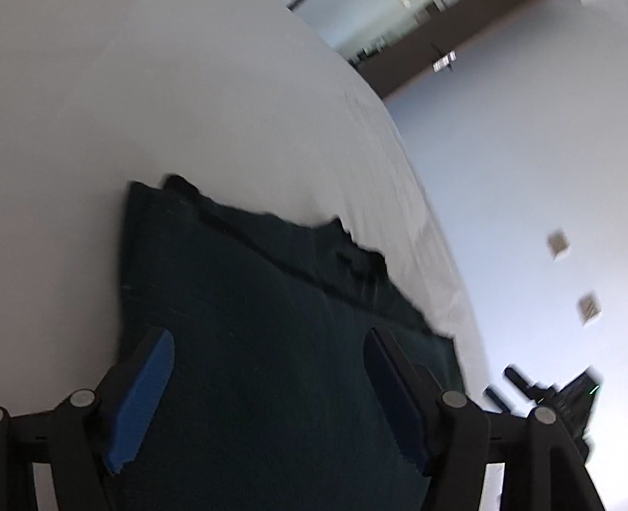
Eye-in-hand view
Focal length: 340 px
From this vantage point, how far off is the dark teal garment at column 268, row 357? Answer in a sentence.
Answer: The camera depth at the dark teal garment at column 268, row 357 is 196 mm.
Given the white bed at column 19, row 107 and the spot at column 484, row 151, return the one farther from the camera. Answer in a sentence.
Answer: In this photo, of the white bed at column 19, row 107 and the spot at column 484, row 151, the more distant one is the spot at column 484, row 151.
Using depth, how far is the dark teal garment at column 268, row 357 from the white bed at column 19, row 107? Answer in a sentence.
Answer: The segment joining the dark teal garment at column 268, row 357 and the white bed at column 19, row 107 has a length of 221 mm.
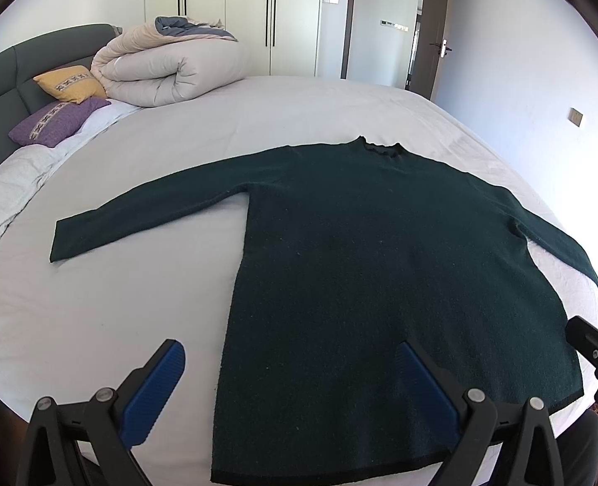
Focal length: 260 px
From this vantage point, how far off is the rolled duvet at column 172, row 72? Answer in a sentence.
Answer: The camera depth at the rolled duvet at column 172, row 72 is 741 mm.
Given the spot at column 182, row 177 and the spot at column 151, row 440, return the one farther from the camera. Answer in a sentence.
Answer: In this photo, of the spot at column 182, row 177 and the spot at column 151, row 440, the more distant one is the spot at column 182, row 177.
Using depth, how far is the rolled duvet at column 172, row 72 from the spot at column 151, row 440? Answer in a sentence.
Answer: The segment joining the rolled duvet at column 172, row 72 and the spot at column 151, row 440 has a length of 1104 mm.
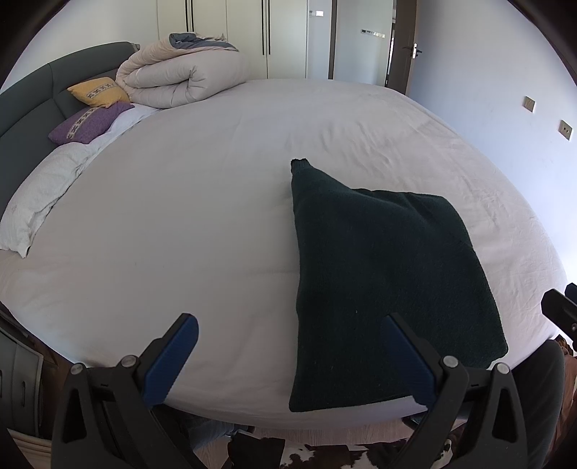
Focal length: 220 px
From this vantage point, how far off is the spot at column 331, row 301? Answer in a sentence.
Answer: The camera depth at the spot at column 331, row 301 is 181 mm.
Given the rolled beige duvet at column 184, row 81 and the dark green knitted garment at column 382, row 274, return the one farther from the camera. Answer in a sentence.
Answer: In this photo, of the rolled beige duvet at column 184, row 81 and the dark green knitted garment at column 382, row 274, the more distant one is the rolled beige duvet.
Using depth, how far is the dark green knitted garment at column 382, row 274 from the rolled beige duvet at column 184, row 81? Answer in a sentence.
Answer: The segment joining the dark green knitted garment at column 382, row 274 and the rolled beige duvet at column 184, row 81 has a length of 1156 mm.
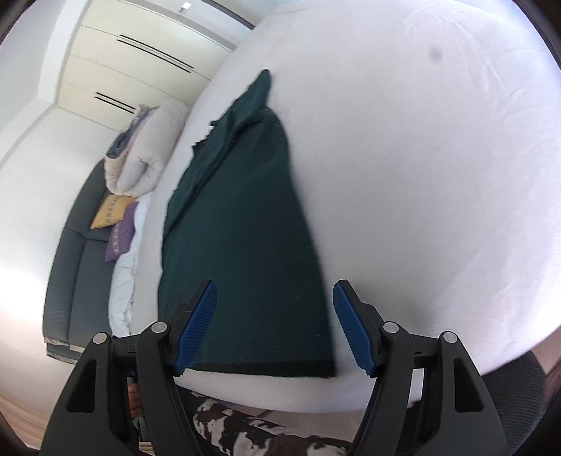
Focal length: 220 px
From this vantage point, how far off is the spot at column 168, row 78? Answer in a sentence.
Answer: The camera depth at the spot at column 168, row 78 is 2178 mm.
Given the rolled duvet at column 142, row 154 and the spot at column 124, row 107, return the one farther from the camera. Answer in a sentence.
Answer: In this photo, of the rolled duvet at column 142, row 154 and the spot at column 124, row 107, the more distant one is the spot at column 124, row 107.
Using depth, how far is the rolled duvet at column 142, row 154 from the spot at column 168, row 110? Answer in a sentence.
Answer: The segment joining the rolled duvet at column 142, row 154 and the spot at column 168, row 110 has a length of 552 mm.
